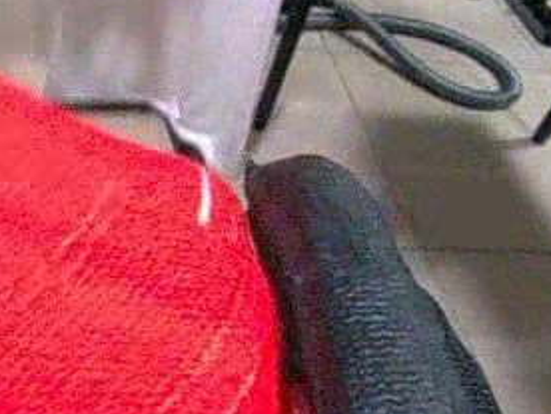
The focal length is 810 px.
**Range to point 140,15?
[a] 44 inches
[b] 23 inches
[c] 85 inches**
a

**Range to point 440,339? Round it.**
3 inches.

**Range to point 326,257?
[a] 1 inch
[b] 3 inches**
b

